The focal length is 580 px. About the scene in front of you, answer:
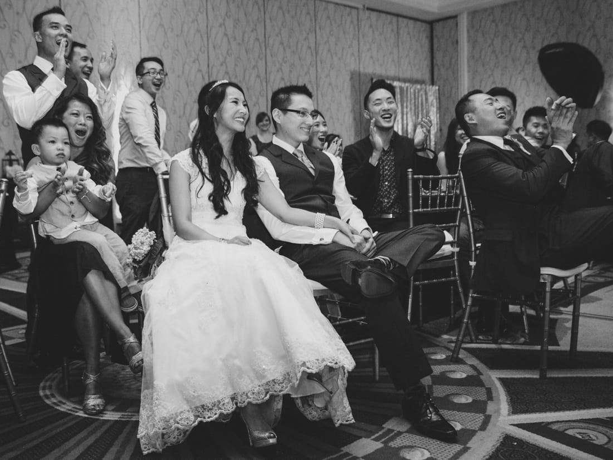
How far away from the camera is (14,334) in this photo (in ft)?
11.1

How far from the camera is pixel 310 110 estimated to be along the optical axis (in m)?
2.61

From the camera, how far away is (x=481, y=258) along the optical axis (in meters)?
2.59

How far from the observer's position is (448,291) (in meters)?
4.24

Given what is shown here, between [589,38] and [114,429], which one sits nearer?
[114,429]

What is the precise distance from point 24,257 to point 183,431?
543 cm

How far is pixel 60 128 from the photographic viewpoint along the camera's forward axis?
253cm

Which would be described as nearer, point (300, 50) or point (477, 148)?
point (477, 148)

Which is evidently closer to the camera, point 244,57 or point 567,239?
point 567,239

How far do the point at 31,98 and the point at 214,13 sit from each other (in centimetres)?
528

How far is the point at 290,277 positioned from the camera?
193 cm

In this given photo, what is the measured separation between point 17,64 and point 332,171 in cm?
520

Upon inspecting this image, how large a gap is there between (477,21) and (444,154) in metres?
6.46

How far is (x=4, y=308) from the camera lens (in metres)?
4.10

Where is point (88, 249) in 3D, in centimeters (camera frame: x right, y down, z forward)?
(-86, 8, 231)

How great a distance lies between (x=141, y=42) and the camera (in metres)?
6.99

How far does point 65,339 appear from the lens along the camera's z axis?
7.74 ft

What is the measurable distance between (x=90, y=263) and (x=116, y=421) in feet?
1.98

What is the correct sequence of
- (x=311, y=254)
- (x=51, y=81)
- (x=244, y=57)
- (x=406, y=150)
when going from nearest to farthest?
(x=311, y=254)
(x=51, y=81)
(x=406, y=150)
(x=244, y=57)

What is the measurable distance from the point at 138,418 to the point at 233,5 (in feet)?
21.9

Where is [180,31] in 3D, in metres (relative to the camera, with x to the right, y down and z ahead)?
(-1.57, -2.48, 7.30)

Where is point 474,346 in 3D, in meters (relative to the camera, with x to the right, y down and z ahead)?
(0.87, 0.60, 2.98)

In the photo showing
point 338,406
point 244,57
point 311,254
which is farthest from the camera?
point 244,57
